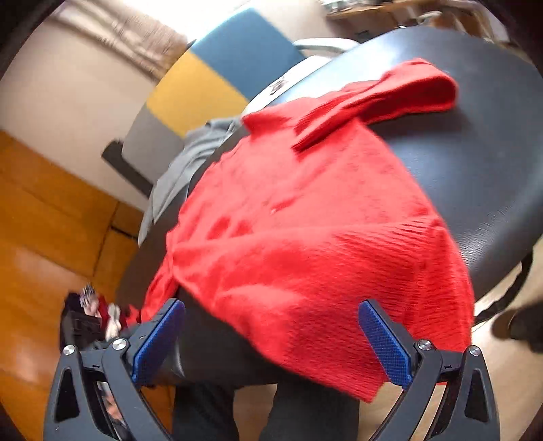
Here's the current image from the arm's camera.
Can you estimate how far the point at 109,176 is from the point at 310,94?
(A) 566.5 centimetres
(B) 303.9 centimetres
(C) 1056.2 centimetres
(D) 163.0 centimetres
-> (D)
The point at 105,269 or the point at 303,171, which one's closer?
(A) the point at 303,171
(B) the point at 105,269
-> (A)
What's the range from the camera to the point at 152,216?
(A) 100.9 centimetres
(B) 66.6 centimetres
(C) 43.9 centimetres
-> (A)
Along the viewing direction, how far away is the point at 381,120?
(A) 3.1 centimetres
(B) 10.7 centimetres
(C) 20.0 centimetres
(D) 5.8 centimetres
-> (C)
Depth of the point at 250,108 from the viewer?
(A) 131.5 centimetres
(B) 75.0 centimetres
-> (B)
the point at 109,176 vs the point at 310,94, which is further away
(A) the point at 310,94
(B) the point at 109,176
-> (B)
